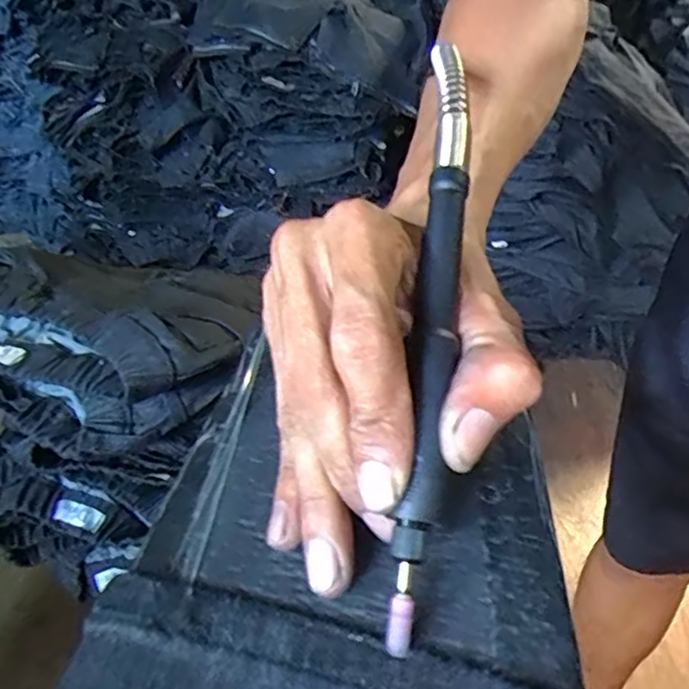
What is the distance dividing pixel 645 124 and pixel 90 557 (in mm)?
1186

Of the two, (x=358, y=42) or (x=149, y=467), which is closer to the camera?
(x=149, y=467)

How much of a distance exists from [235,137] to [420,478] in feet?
3.926

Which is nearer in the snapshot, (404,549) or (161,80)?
(404,549)

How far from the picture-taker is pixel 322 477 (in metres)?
0.192

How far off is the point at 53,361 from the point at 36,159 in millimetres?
1505

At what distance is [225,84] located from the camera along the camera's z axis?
121.8cm

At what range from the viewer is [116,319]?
54.7 cm

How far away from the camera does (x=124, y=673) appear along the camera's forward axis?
172 mm

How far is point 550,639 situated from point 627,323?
126.3 centimetres

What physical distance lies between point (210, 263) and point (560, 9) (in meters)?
1.280

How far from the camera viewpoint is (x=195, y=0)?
1.261 metres

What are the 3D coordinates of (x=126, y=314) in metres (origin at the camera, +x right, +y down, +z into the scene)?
(-0.194, -0.026, 0.551)

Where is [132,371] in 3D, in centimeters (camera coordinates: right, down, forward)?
(-16.7, 2.1, 48.7)

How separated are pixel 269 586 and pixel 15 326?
1.581 ft

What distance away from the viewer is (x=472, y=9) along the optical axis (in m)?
0.340

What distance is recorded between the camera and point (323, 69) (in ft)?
3.805

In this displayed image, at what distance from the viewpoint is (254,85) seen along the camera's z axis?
120.3 cm

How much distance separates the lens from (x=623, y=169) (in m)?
1.200

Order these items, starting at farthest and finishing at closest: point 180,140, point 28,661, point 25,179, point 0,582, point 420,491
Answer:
point 25,179 → point 180,140 → point 0,582 → point 28,661 → point 420,491

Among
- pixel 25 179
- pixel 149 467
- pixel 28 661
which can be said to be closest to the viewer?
pixel 149 467

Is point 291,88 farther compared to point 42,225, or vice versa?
point 42,225

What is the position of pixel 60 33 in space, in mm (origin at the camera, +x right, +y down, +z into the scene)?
(-616, -674, 1343)
